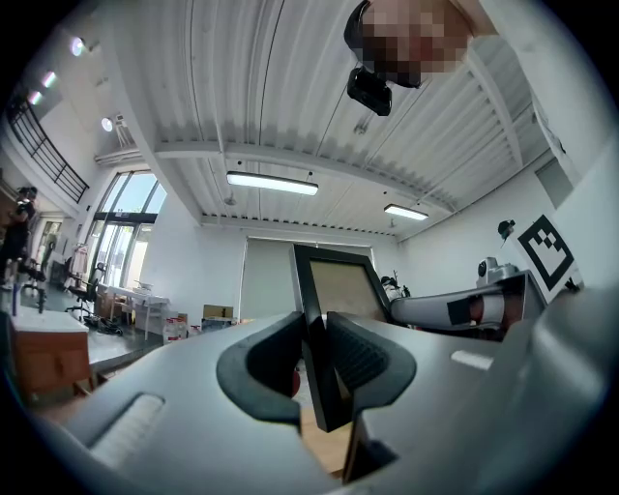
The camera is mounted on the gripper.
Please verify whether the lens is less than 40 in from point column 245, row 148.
No
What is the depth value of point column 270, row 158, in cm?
145.0 cm or so.
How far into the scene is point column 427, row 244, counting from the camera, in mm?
I'd say 3274 mm.
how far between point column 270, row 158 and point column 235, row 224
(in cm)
Estimated: 196.6 cm.
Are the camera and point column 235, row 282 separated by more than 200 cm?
Yes
